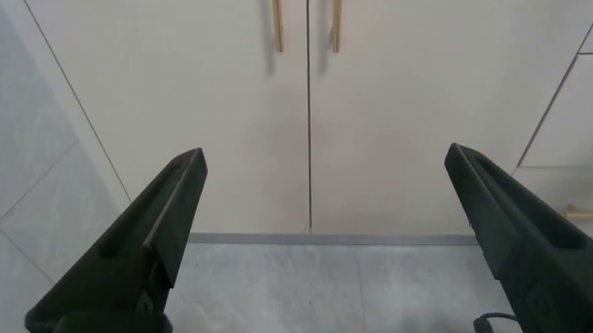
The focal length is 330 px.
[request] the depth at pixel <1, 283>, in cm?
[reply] roughly 46.6 cm
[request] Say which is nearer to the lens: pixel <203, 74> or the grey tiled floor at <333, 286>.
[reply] pixel <203, 74>
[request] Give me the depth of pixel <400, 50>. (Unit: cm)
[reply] roughly 48.7 cm
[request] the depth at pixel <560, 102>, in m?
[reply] roughly 0.532 m
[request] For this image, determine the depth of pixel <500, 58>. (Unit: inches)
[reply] roughly 19.1 in
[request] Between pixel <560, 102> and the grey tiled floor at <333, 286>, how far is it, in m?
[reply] roughly 0.593 m
